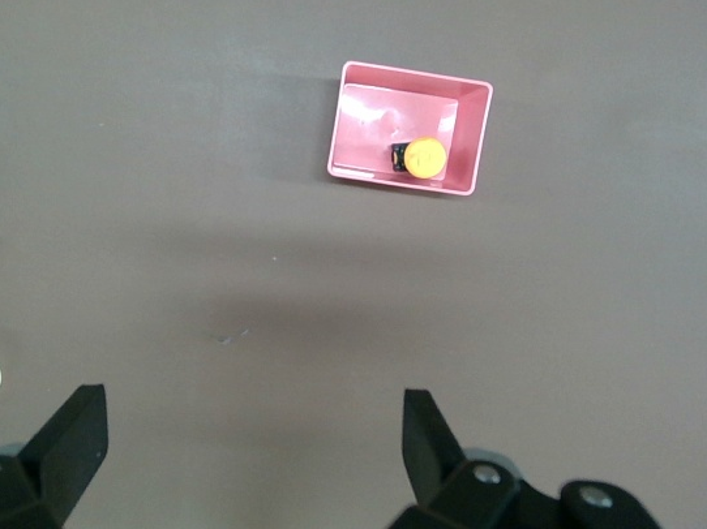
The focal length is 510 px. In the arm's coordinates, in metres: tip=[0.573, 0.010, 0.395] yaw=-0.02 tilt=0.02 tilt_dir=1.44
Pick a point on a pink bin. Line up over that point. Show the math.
Pink bin: at (389, 104)
Going straight down, the gripper lands at: (278, 238)
Error right in the image ≈ 0.120 m
Error up in the image ≈ 0.145 m
Image right, in the arm's axes = (cos(yaw), sin(yaw)) = (cos(-0.02), sin(-0.02)) = (1.000, -0.020)
Image up, in the arm's axes = (-sin(yaw), cos(yaw)) = (0.020, 1.000)
Move = error right × image right + error up × image up = 0.120 × (1.000, -0.020) + 0.145 × (0.020, 1.000) = (0.123, 0.143) m
Target = tip + move = (0.573, 0.010) + (0.123, 0.143) = (0.696, 0.153) m
Length of the move = √(0.123² + 0.143²) = 0.189 m
Lined up already (within 0.02 m)? 0.189 ≥ 0.02, so no
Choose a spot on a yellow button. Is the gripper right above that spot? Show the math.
Yellow button: at (424, 158)
Going straight down, the gripper lands at: (278, 238)
Error right in the image ≈ 0.138 m
Error up in the image ≈ 0.086 m
Image right, in the arm's axes = (cos(yaw), sin(yaw)) = (cos(-0.02), sin(-0.02)) = (1.000, -0.020)
Image up, in the arm's axes = (-sin(yaw), cos(yaw)) = (0.020, 1.000)
Move = error right × image right + error up × image up = 0.138 × (1.000, -0.020) + 0.086 × (0.020, 1.000) = (0.140, 0.083) m
Target = tip + move = (0.573, 0.010) + (0.140, 0.083) = (0.713, 0.093) m
Length of the move = √(0.140² + 0.083²) = 0.163 m
Lined up (within 0.02 m)? 0.163 ≥ 0.02, so no
